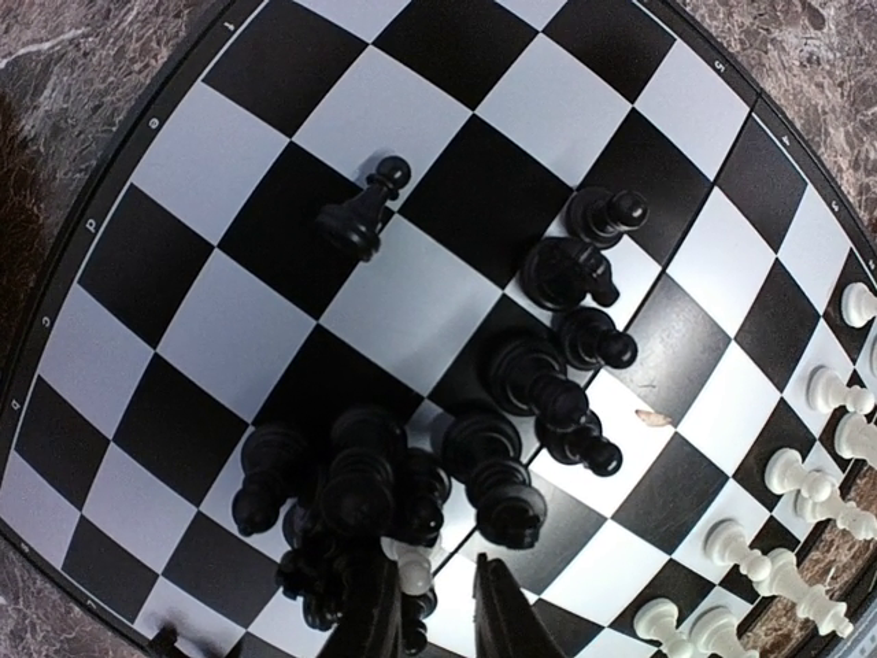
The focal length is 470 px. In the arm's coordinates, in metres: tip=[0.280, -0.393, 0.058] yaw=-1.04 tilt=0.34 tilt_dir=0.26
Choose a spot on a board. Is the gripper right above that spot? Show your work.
Board: pixel (199, 318)
Where the gripper would land: (436, 573)
Gap right in the image ≈ -0.055 m
Gap up in the image ≈ 0.057 m
Image right, in the arm's axes = (cos(yaw), sin(yaw)) = (cos(-1.04), sin(-1.04)) = (0.506, -0.862)
Image up, in the arm's axes = (-sin(yaw), cos(yaw)) = (0.862, 0.506)
Move = gap right * image right + gap up * image up = -0.055 * (0.506, -0.862) + 0.057 * (0.862, 0.506) = (0.021, 0.076) m
Goal = tip + move = (0.280, -0.393) + (0.021, 0.076) = (0.301, -0.317) m
Length of the move = sqrt(0.021^2 + 0.076^2) = 0.079 m
Lined up (within 0.02 m)? 0.079 >= 0.02, so no
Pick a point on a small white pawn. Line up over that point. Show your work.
Small white pawn: pixel (829, 394)
Where the gripper would land: (436, 573)
Gap right in the image ≈ 0.131 m
Gap up in the image ≈ 0.028 m
Image right, in the arm's axes = (cos(yaw), sin(yaw)) = (cos(-1.04), sin(-1.04)) = (0.506, -0.862)
Image up, in the arm's axes = (-sin(yaw), cos(yaw)) = (0.862, 0.506)
Move = gap right * image right + gap up * image up = 0.131 * (0.506, -0.862) + 0.028 * (0.862, 0.506) = (0.090, -0.099) m
Goal = tip + move = (0.280, -0.393) + (0.090, -0.099) = (0.370, -0.492) m
Length of the move = sqrt(0.090^2 + (-0.099)^2) = 0.134 m
Lined up before moving (within 0.02 m)? 0.134 >= 0.02, so no
